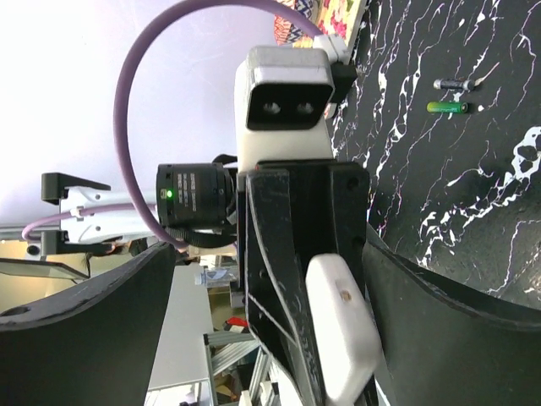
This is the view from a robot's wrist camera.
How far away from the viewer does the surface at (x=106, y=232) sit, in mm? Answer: roughly 356 mm
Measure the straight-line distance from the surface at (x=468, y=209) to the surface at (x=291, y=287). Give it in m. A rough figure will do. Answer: roughly 0.24 m
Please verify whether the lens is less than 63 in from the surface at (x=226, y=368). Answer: no
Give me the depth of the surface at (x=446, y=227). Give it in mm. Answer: roughly 343 mm
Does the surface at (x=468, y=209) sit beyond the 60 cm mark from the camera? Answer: no
